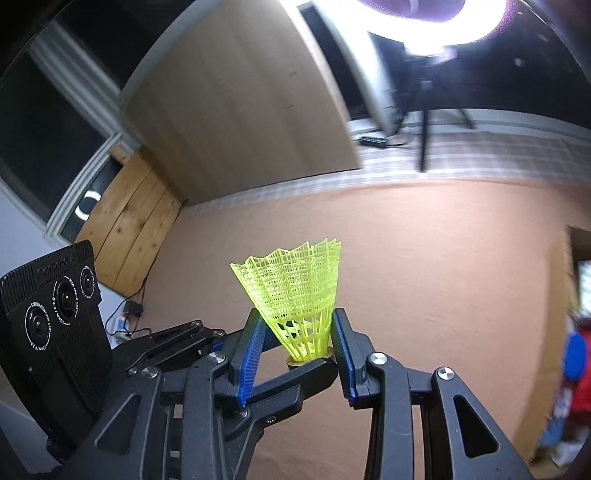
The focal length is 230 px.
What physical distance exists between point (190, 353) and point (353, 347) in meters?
0.094

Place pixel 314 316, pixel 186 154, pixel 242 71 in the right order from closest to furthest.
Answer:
1. pixel 314 316
2. pixel 242 71
3. pixel 186 154

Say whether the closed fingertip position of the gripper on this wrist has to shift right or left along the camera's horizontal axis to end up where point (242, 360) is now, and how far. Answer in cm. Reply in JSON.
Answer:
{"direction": "left", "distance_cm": 2.2}

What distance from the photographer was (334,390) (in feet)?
0.747

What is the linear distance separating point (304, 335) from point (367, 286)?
0.614ft

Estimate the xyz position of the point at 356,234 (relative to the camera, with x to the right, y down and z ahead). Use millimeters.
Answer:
(88, -29, 322)

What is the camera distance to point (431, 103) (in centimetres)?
24.9

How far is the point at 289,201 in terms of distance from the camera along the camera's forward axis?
436 mm

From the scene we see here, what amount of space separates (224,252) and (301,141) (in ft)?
0.883

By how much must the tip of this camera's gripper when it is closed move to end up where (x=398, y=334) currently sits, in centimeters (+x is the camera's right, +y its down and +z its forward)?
(11.3, 5.3, 9.8)

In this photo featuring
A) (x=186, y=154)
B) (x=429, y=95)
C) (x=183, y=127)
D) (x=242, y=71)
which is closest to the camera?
(x=429, y=95)

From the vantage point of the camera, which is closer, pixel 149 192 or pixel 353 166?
pixel 353 166

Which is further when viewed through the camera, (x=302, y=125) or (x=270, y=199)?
(x=270, y=199)

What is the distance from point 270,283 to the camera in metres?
0.124

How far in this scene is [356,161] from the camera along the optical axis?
38.4 cm

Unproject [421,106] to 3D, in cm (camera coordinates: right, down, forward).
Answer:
(19.6, -23.2, 26.3)

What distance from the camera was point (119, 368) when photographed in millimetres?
95

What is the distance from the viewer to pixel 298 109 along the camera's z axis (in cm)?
34.0

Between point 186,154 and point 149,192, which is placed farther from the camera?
point 149,192

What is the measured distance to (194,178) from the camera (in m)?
0.575

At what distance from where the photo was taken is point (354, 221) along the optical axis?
33.8 centimetres

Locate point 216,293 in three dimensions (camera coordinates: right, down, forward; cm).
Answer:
(-14.9, 7.4, 40.9)

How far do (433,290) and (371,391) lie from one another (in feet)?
0.686

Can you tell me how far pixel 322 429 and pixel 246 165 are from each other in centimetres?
51.0

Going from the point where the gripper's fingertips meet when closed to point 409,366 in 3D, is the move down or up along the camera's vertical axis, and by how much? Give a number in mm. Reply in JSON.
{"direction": "down", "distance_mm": 84}

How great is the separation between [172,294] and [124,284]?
0.233 metres

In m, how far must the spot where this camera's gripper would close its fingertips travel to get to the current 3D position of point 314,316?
0.019
